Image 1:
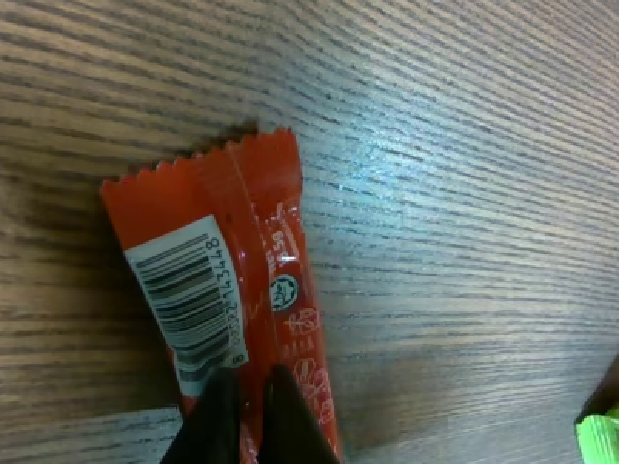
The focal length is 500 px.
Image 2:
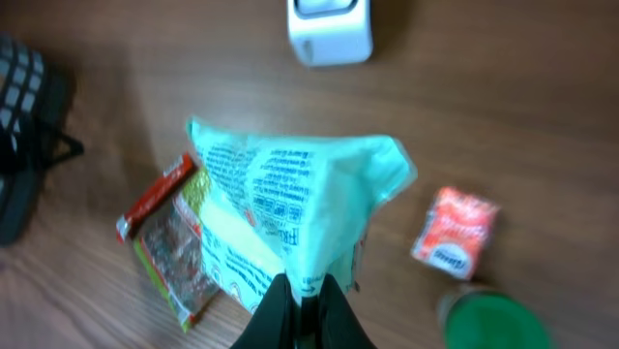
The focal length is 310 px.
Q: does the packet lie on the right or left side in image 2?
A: Right.
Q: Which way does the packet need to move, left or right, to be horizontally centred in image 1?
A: Right.
